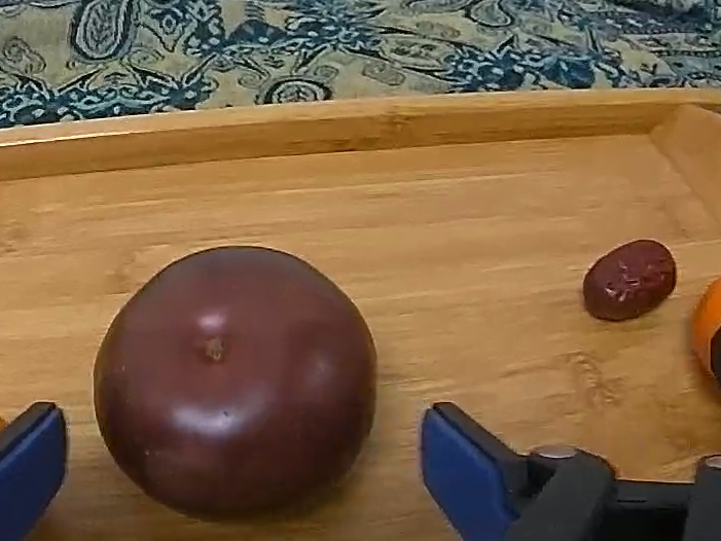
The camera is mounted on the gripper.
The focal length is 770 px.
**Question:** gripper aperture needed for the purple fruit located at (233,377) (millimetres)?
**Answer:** 62 millimetres.

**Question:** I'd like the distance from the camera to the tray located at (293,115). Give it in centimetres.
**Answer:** 27.8 centimetres.

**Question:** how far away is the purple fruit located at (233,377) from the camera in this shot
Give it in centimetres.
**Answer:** 15.3 centimetres.

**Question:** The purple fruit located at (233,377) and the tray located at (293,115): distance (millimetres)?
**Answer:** 145 millimetres.

